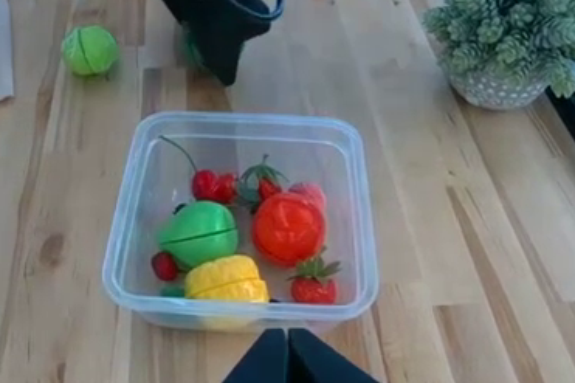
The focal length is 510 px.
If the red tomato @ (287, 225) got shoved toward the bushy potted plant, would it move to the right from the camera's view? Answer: Yes
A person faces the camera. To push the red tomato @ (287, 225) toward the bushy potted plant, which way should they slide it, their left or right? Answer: Left
